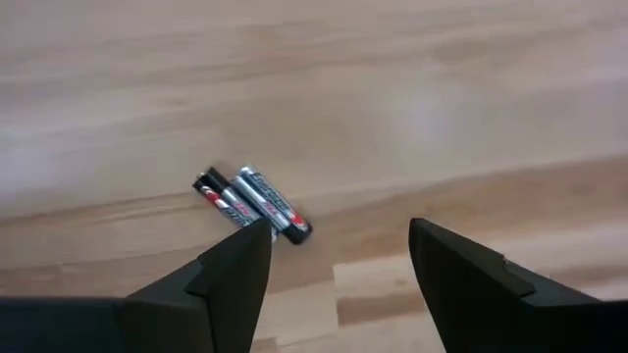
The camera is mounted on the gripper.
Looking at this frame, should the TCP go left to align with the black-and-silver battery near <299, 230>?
Yes.
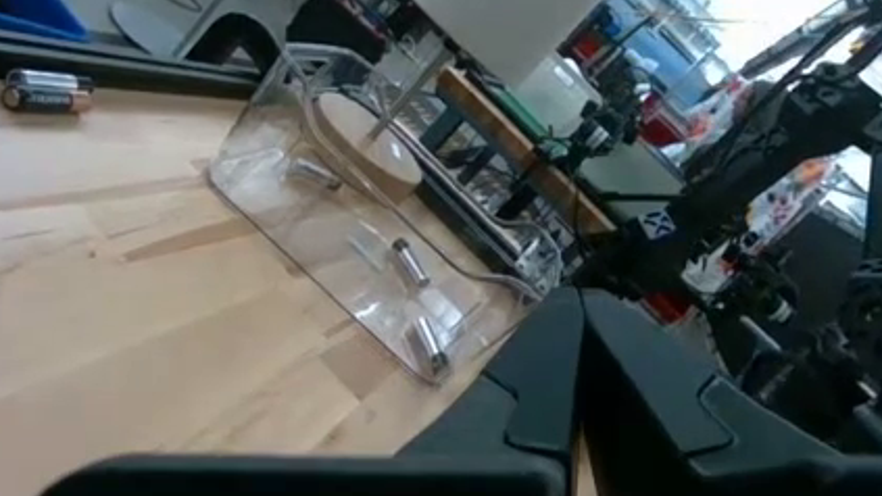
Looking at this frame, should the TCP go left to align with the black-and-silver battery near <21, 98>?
Yes.
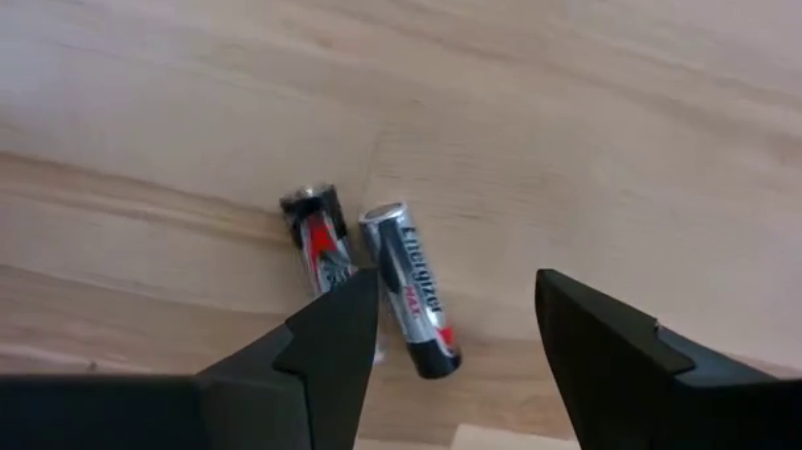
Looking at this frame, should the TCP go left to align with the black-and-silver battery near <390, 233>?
Yes.
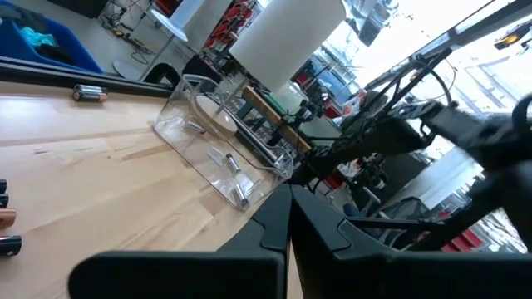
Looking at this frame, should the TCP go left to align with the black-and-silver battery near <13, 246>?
Yes.
